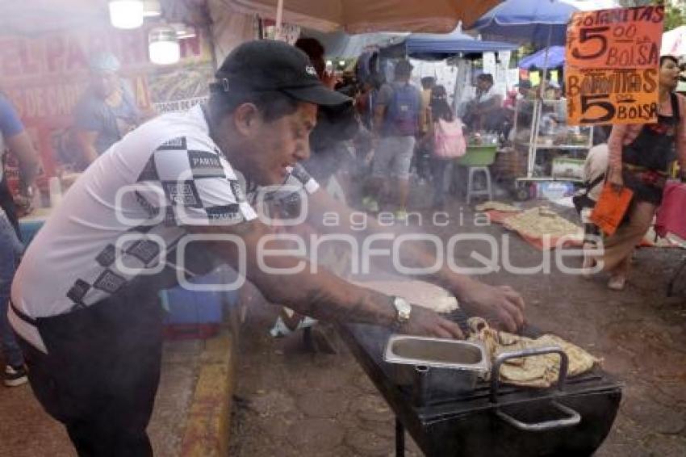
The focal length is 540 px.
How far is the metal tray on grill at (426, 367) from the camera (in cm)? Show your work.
Opposite edges: (383, 359), (491, 368)
Actual size ≈ 38.0 cm
Size in pixels = √((491 - 383)² + (368 - 359)²) = 108 px
Depth = focal length × actual size / size in pixels = 540 × 38.0 / 108 = 190.0 cm
